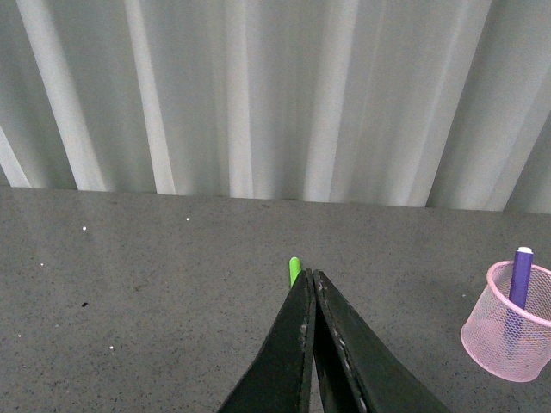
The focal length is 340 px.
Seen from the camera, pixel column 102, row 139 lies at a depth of 636 mm.
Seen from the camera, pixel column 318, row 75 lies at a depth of 555 mm.
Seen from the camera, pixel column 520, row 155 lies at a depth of 619 mm.
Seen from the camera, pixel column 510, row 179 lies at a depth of 649 mm.
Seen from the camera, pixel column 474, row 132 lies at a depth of 613 mm.
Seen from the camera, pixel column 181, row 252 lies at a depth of 526 mm.
